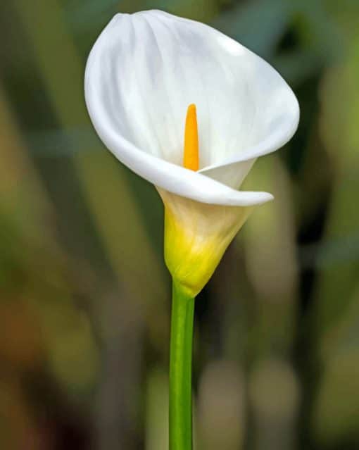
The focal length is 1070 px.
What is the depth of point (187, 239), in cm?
53.4
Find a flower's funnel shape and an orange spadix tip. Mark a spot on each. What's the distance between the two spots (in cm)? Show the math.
Flower's funnel shape: at (155, 125), depth ≈ 55.6 cm
Orange spadix tip: at (191, 140), depth ≈ 54.3 cm
Difference across the image ≈ 2.1 cm
Depth difference = 55.6 - 54.3 = 1.3 cm
Distance = sqrt(difference across the image^2 + depth difference^2) = sqrt(2.1^2 + 1.3^2) = 2.5 cm
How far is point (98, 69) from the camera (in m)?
0.517
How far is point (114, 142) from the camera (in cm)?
48.4
